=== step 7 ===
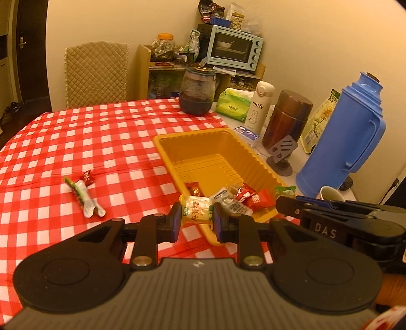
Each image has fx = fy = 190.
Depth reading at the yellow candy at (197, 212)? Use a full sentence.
The image puts the yellow candy at (197, 212) at a depth of 14.2 cm.

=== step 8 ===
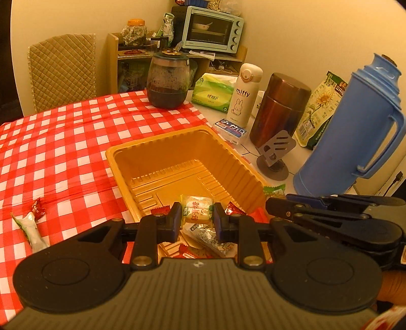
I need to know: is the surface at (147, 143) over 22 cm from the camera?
yes

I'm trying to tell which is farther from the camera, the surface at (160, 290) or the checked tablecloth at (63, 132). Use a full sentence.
Of the surface at (160, 290) and the checked tablecloth at (63, 132), the one with the larger depth is the checked tablecloth at (63, 132).

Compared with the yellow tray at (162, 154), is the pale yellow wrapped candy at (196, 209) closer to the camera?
yes

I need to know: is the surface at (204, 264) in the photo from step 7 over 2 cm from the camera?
yes

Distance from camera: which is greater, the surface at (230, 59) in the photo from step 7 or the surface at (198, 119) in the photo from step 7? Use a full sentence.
Seen from the camera, of the surface at (230, 59) in the photo from step 7 and the surface at (198, 119) in the photo from step 7 the further one is the surface at (230, 59) in the photo from step 7.

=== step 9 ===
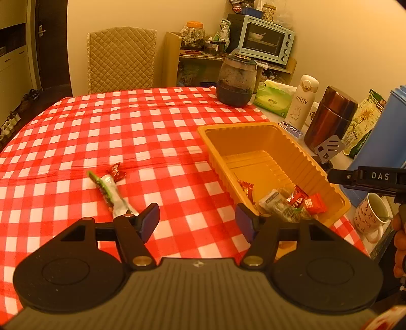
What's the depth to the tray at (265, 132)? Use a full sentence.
The depth at the tray at (265, 132) is 42.4 cm.

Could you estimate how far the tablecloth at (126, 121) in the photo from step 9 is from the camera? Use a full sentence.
Along the camera's viewing axis, the tablecloth at (126, 121) in the photo from step 9 is 45.0 cm out.

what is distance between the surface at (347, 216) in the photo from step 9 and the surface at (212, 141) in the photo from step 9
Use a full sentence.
The real-world distance between the surface at (347, 216) in the photo from step 9 and the surface at (212, 141) in the photo from step 9 is approximately 35.7 cm.

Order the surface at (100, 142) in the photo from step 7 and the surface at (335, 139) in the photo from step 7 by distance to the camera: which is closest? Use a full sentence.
In the depth comparison of the surface at (100, 142) in the photo from step 7 and the surface at (335, 139) in the photo from step 7, the closer one is the surface at (335, 139) in the photo from step 7.

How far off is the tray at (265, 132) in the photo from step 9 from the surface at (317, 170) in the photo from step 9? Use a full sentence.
The distance from the surface at (317, 170) in the photo from step 9 to the tray at (265, 132) in the photo from step 9 is 15.3 cm.

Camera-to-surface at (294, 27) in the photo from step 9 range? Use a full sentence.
From the lens, the surface at (294, 27) in the photo from step 9 is about 103.1 cm away.

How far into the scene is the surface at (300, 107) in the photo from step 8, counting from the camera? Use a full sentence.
Looking through the camera, the surface at (300, 107) in the photo from step 8 is about 39.1 cm away.

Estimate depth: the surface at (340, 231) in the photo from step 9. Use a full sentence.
Looking through the camera, the surface at (340, 231) in the photo from step 9 is about 29.0 cm away.

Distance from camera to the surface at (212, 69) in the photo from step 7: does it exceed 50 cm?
yes

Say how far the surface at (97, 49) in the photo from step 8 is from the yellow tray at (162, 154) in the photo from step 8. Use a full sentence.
The estimated distance from the yellow tray at (162, 154) in the photo from step 8 to the surface at (97, 49) in the photo from step 8 is 114.6 cm.

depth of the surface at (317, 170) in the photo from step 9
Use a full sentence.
From where the picture was taken, the surface at (317, 170) in the photo from step 9 is about 32.8 cm away.

